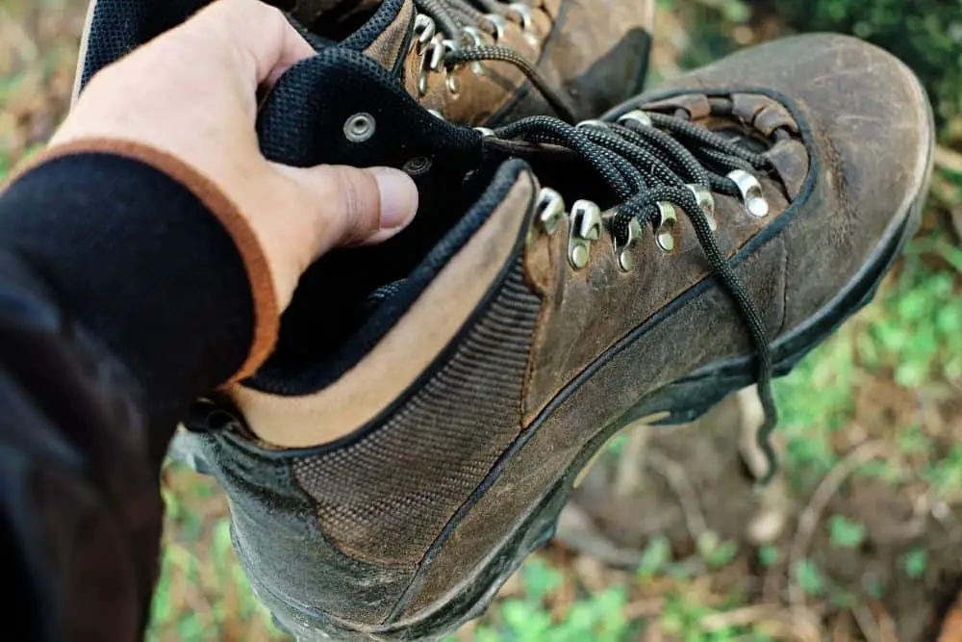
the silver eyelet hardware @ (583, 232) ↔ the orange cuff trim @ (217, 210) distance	13.4 cm
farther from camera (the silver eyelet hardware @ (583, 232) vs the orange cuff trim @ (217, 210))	the silver eyelet hardware
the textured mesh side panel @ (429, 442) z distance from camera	40.8 cm
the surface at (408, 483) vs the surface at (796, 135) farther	the surface at (796, 135)
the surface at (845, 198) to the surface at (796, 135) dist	3.2 cm
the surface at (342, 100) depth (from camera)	39.9 cm
